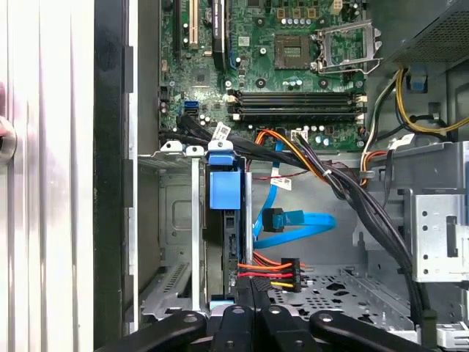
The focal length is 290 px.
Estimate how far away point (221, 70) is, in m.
0.320
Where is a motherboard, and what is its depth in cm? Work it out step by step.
Pixel: (243, 62)
Endpoints: (160, 75), (365, 75)
Size in pixels = 365 − 160 = 205 px
True size ≈ 24.5 cm
Depth = focal length × true size / size in pixels = 290 × 24.5 / 205 = 34.7 cm
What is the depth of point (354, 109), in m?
0.333
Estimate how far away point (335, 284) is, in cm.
31.9
